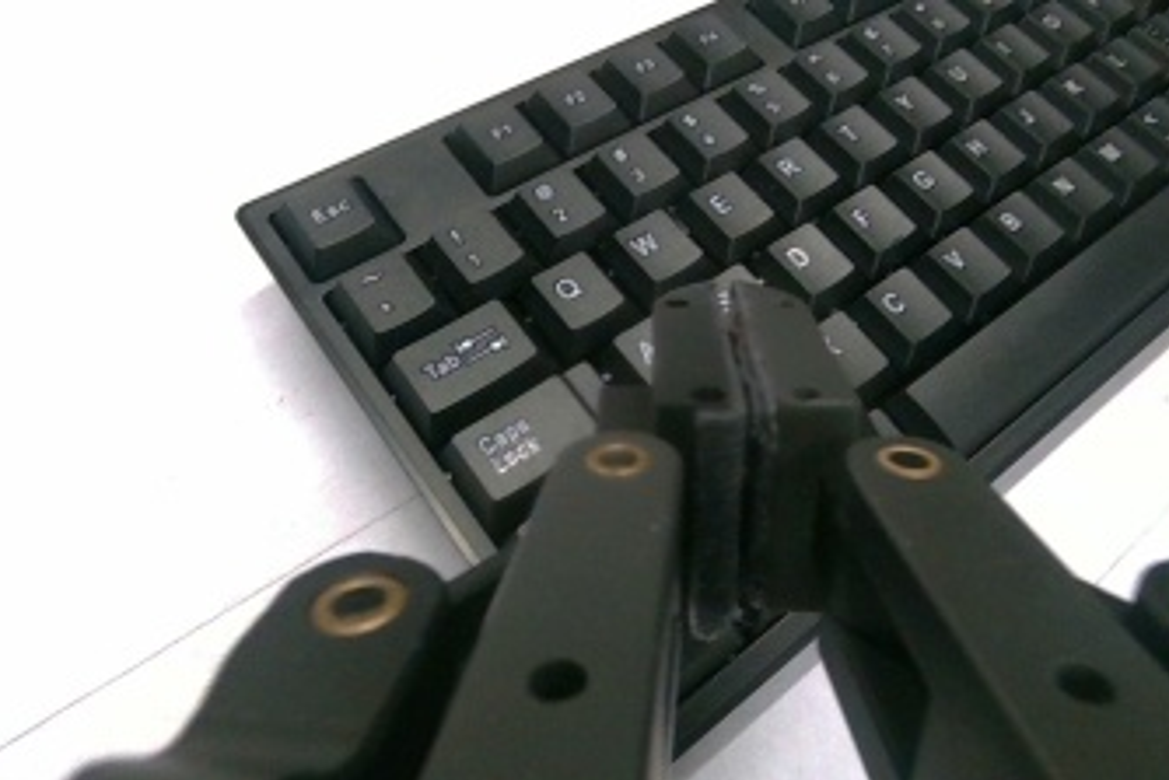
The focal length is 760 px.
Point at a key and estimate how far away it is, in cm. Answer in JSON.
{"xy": [502, 452], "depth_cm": 12.5}
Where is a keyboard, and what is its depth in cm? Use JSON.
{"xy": [999, 169], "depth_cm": 16.7}
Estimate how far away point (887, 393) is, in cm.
14.4
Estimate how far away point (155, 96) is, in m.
0.176
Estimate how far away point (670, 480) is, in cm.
6.9
